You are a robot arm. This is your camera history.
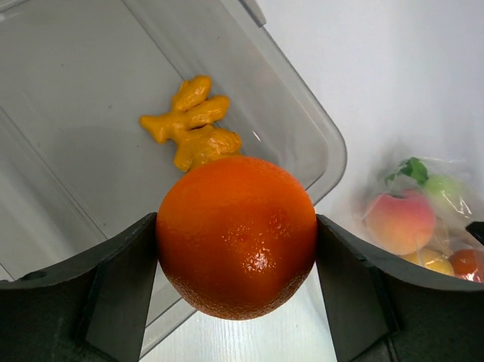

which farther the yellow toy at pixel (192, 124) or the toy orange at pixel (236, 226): the yellow toy
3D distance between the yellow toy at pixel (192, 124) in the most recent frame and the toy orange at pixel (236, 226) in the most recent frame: 23.3 centimetres
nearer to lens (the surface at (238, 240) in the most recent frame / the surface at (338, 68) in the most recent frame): the surface at (238, 240) in the most recent frame
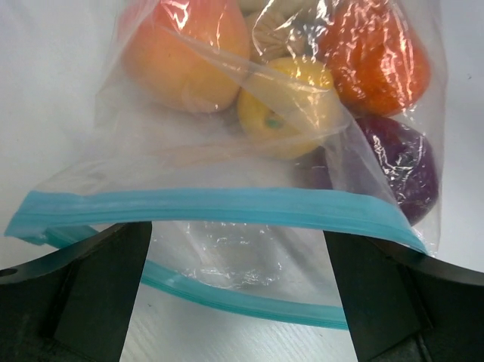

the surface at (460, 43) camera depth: 27.9 centimetres
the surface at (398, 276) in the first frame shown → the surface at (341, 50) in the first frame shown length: 40.4 centimetres
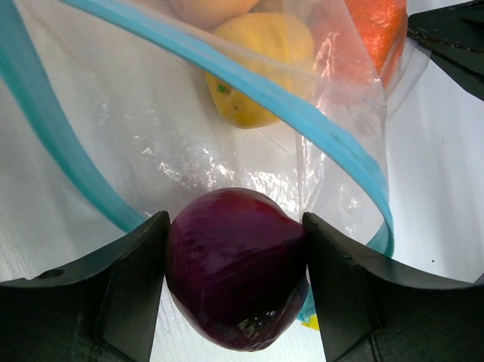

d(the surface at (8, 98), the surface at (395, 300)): 16.9 centimetres
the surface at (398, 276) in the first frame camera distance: 7.2 centimetres
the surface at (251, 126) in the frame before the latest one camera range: 19.1 centimetres
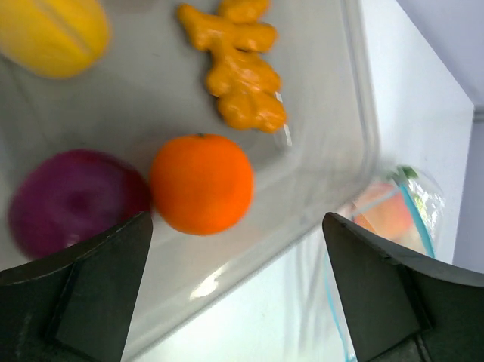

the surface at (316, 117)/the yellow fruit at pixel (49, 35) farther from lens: the surface at (316, 117)
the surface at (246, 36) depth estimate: 26.0 centimetres
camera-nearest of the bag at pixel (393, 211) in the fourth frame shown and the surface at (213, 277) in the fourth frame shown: the surface at (213, 277) in the fourth frame shown
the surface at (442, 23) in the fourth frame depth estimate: 48.2 centimetres
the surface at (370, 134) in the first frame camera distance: 40.0 centimetres
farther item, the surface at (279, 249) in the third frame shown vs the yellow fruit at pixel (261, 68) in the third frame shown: the yellow fruit at pixel (261, 68) in the third frame shown
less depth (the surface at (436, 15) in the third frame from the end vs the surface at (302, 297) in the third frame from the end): the surface at (302, 297) in the third frame from the end
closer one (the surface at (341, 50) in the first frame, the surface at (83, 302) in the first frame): the surface at (83, 302) in the first frame
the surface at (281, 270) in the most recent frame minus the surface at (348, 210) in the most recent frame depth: -6.9 centimetres
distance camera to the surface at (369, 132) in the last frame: 42.8 centimetres
